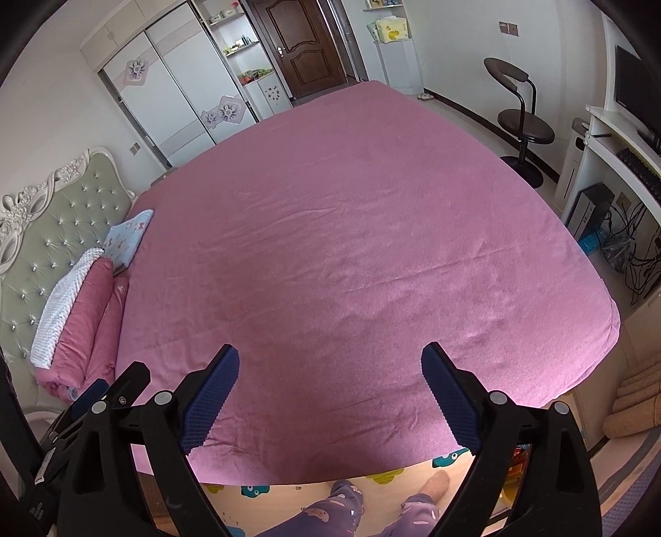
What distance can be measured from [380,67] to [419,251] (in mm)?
2885

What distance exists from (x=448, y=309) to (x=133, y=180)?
104.73 inches

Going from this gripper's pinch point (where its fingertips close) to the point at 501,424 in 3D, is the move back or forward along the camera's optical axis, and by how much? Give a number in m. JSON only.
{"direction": "back", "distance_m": 0.069}

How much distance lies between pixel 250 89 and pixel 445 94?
6.682 feet

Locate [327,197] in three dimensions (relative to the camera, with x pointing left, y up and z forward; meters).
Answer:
(0.005, 0.248, 0.763)

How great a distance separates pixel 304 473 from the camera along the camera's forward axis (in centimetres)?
37.0

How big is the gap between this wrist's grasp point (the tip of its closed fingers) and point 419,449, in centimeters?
37.1

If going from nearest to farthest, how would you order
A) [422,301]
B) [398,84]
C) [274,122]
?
1. [422,301]
2. [274,122]
3. [398,84]

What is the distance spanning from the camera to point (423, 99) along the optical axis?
2.116 m

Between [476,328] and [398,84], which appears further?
[398,84]

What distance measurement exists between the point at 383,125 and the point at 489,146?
3.794ft

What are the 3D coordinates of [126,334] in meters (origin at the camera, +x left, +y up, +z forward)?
(0.855, -0.241, 0.793)

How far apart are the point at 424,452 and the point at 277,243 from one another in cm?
64.1

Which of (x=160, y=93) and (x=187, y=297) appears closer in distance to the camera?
(x=187, y=297)

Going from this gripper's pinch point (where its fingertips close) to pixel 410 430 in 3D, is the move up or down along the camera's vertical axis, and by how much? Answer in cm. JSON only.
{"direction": "down", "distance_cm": 22.5}

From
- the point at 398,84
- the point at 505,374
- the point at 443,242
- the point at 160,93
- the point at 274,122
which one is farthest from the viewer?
the point at 398,84

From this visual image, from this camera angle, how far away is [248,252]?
749mm

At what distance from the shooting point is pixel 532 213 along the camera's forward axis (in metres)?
0.498

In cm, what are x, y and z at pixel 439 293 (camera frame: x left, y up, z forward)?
(-22.5, -3.4, 48.4)

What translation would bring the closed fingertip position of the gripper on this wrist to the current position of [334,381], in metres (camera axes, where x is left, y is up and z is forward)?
(-0.008, -0.165, 0.333)

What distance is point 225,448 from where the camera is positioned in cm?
43.3

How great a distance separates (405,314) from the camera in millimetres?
488

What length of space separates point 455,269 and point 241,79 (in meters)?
2.901

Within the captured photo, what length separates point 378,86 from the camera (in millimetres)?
1261

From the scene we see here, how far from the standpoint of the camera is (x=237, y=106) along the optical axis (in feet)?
6.746

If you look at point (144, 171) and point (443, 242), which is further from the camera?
point (144, 171)

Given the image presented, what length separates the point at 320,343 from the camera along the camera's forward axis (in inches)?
20.39
